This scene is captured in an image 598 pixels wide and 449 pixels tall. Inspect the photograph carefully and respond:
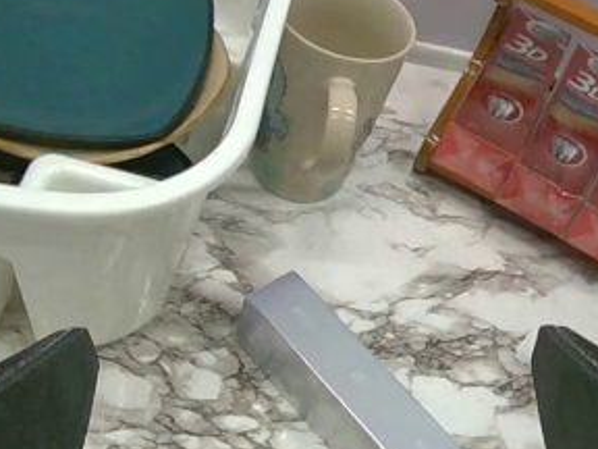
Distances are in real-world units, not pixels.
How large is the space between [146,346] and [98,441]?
0.066m

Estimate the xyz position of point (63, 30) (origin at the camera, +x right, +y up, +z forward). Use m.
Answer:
(-0.151, 0.125, 0.534)

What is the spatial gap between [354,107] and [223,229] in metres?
0.137

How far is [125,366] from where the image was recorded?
0.477 metres

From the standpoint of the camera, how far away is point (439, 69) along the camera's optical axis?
74.0 cm

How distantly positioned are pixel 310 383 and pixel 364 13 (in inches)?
9.82

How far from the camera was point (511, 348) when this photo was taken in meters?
0.546

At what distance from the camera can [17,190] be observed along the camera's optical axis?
334mm

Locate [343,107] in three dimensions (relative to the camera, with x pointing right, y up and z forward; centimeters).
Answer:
(2.7, 6.8, 47.7)

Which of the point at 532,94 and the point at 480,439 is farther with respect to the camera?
the point at 532,94

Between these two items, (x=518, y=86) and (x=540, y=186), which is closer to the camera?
(x=540, y=186)

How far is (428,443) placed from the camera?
0.436 meters

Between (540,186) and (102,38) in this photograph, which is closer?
(102,38)

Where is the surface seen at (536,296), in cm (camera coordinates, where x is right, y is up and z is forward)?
(17.3, -5.2, 58.1)

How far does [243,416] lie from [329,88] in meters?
0.201

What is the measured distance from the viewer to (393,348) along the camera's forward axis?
0.525m

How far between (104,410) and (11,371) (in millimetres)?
354

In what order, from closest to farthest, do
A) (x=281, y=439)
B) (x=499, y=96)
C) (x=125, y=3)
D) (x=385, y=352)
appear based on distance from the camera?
(x=281, y=439) < (x=385, y=352) < (x=125, y=3) < (x=499, y=96)

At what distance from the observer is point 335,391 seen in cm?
44.5

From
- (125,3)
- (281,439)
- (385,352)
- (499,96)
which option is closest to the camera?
(281,439)

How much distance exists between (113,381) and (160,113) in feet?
0.531

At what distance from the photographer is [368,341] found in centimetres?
52.5

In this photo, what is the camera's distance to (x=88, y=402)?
0.484 feet
